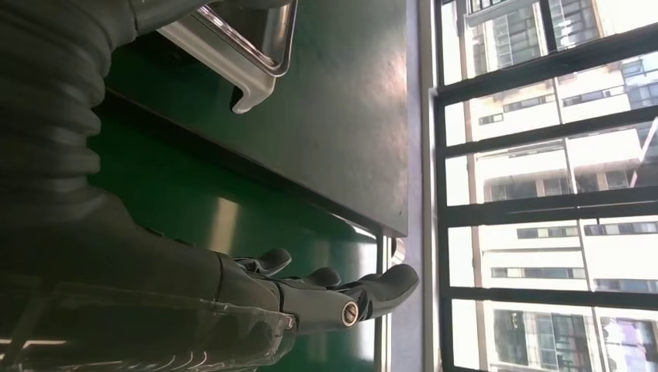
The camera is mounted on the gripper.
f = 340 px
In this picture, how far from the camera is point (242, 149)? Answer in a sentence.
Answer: In this image, the depth of point (242, 149) is roughly 1.0 feet.
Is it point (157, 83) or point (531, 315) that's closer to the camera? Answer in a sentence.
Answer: Measured from the camera, the closer of point (157, 83) and point (531, 315) is point (157, 83).
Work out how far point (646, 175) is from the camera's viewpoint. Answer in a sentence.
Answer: Looking through the camera, point (646, 175) is about 6.7 feet away.
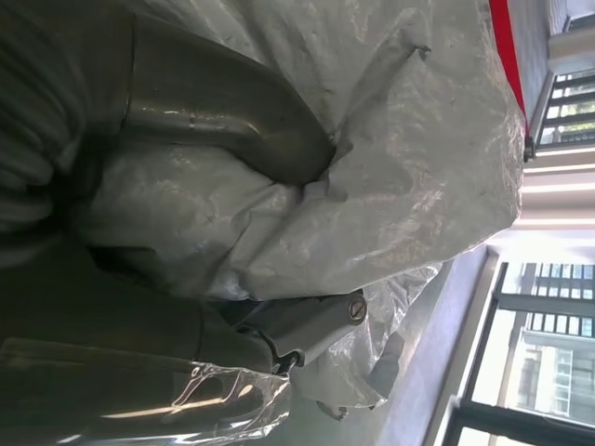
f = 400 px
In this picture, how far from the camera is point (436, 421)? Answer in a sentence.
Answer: In this image, the depth of point (436, 421) is roughly 7.5 feet.
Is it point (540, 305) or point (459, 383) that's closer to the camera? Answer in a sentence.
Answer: Measured from the camera, the closer of point (540, 305) and point (459, 383) is point (459, 383).
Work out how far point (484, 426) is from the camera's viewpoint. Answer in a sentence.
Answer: Looking through the camera, point (484, 426) is about 7.7 feet away.
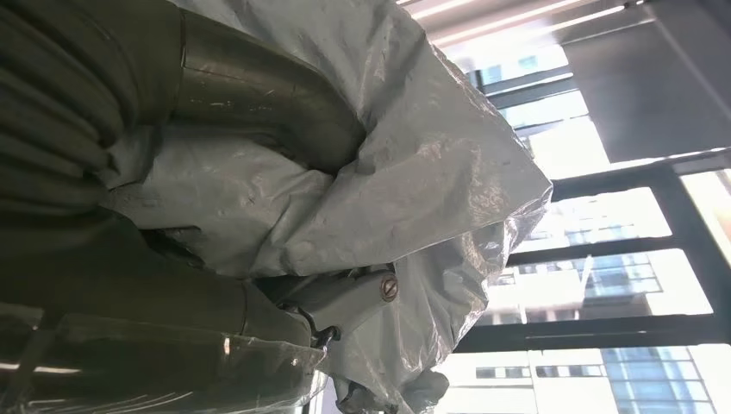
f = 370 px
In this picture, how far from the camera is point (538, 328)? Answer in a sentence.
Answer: In this image, the depth of point (538, 328) is roughly 7.9 feet.
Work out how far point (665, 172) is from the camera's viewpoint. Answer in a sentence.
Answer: Looking through the camera, point (665, 172) is about 8.6 feet away.
